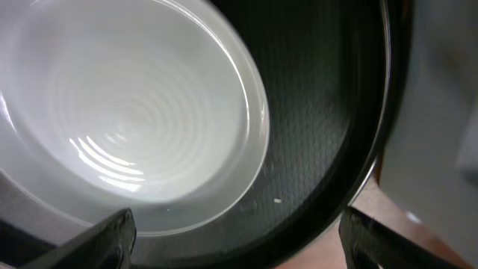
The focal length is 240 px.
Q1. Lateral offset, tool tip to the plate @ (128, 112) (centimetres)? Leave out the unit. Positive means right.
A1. -7.8

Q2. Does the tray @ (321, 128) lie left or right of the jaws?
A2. right

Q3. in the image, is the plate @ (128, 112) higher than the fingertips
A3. yes

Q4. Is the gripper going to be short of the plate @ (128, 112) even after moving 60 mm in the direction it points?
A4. yes

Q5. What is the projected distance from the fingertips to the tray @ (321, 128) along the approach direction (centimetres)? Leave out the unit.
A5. 9.4

